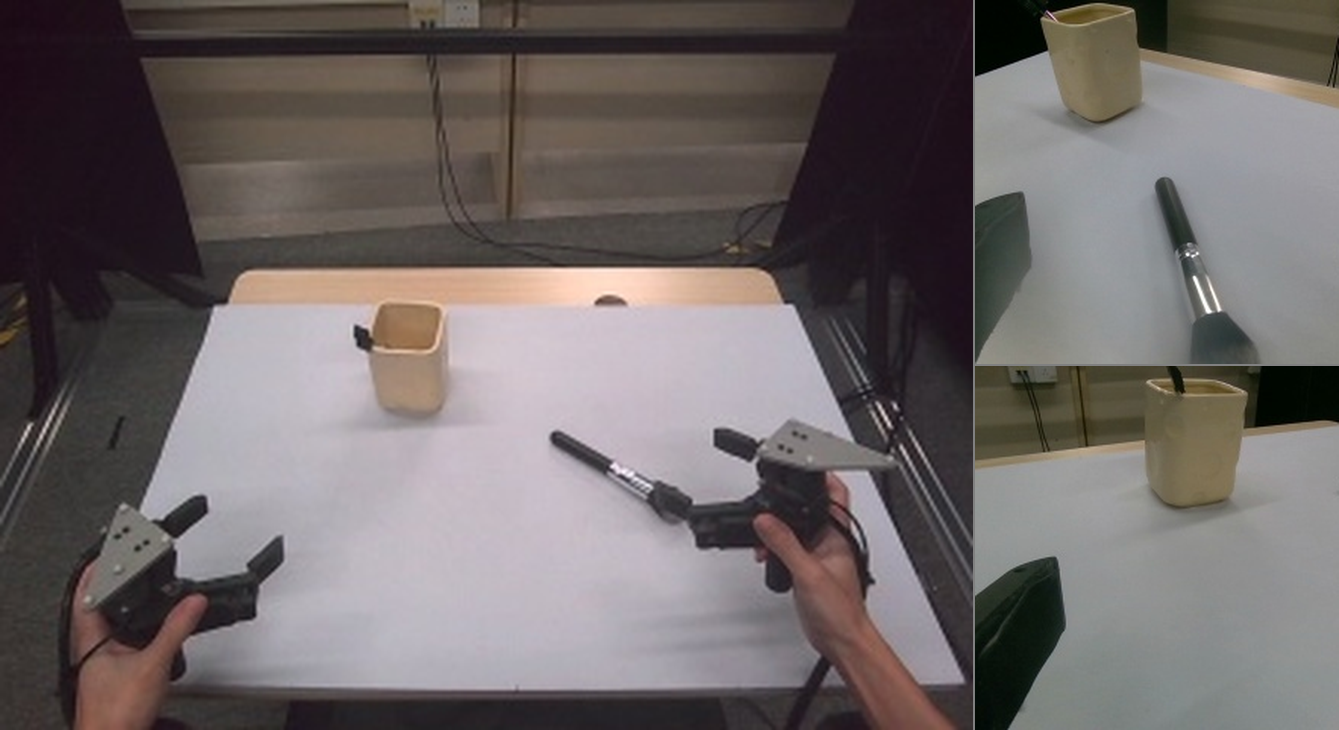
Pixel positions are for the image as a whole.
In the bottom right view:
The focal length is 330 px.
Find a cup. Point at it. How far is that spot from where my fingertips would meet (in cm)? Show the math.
Where the fingertips would meet: pixel (1209, 569), depth ≈ 11.4 cm
Cup: pixel (1194, 439), depth ≈ 29.3 cm
Ahead = object depth − fingertip depth = 29.3 − 11.4 = 17.9 cm
Right of the fingertips ≈ 0.1 cm
Down from the fingertips ≈ -10.4 cm
Distance = √(ahead² + right² + down²) = √(17.9² + 0.1² + (-10.4)²) = 20.7 cm
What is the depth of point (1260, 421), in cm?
148.2
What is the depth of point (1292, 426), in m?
0.71
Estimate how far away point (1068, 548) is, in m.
0.27
